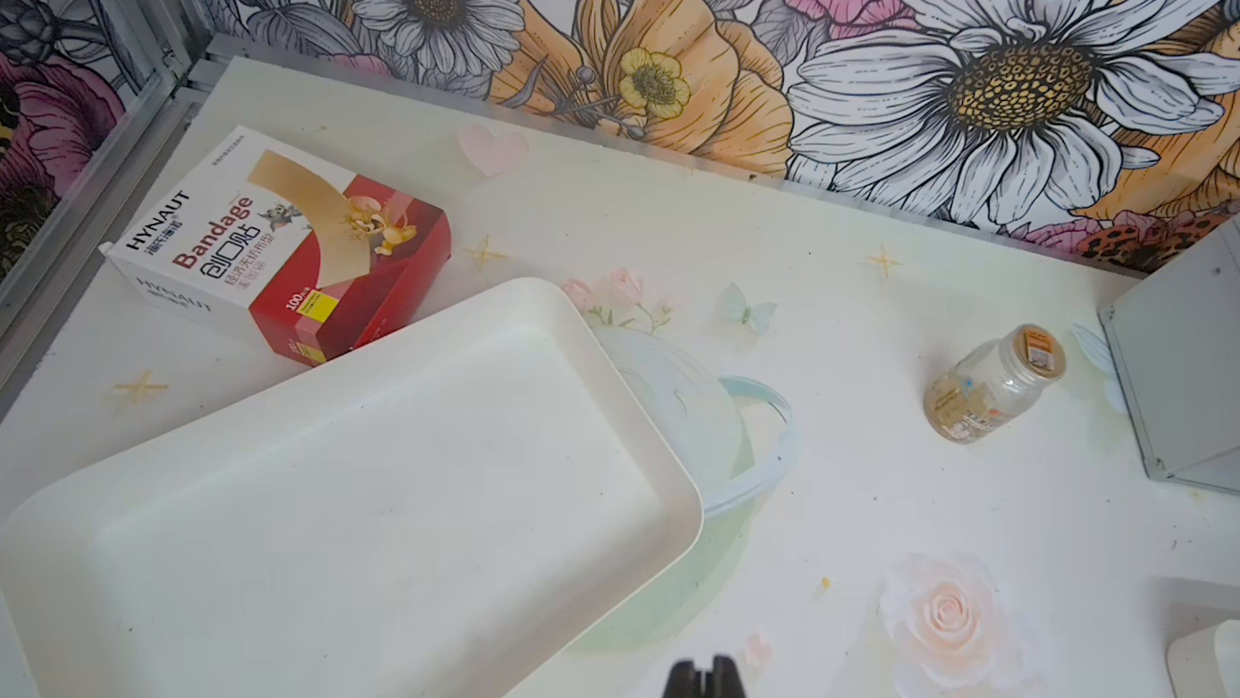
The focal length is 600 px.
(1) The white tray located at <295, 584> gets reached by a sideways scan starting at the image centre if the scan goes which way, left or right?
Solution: left
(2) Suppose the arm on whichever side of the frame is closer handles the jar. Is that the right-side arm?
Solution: yes
